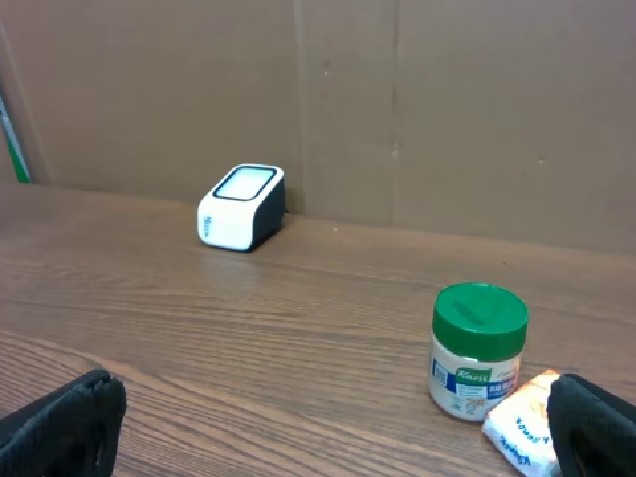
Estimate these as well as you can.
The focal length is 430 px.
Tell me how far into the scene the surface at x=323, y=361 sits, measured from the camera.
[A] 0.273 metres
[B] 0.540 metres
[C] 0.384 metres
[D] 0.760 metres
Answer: [C] 0.384 metres
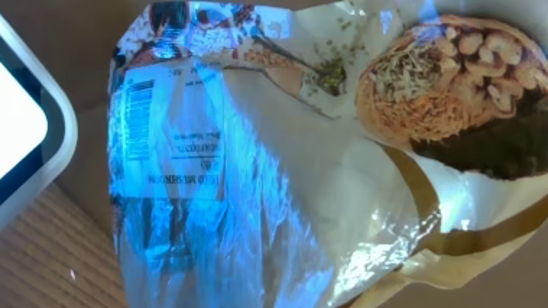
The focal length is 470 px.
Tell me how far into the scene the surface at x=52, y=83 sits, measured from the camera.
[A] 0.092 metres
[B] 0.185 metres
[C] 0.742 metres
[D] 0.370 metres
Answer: [B] 0.185 metres
